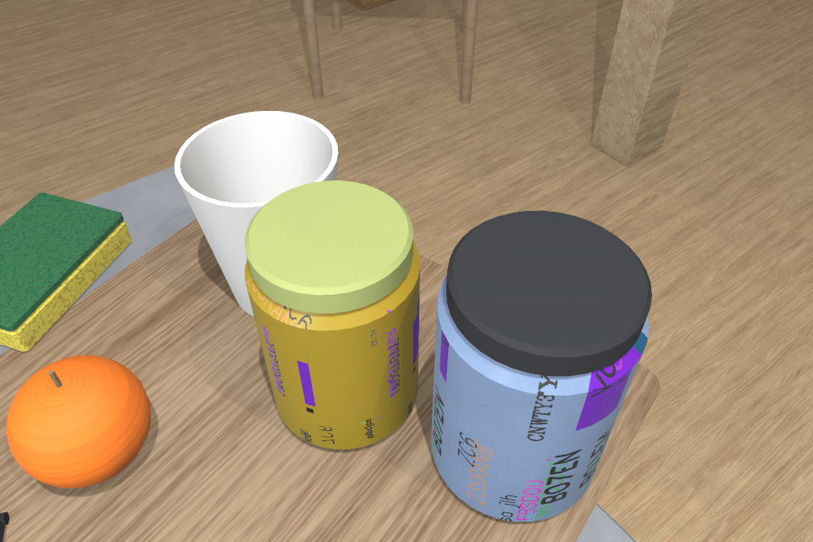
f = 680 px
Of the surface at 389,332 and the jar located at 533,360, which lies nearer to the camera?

the jar located at 533,360

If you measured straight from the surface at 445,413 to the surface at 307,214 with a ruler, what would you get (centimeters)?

10.5 centimetres

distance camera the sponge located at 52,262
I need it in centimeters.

41.0 centimetres

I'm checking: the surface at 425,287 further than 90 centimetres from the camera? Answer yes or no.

no

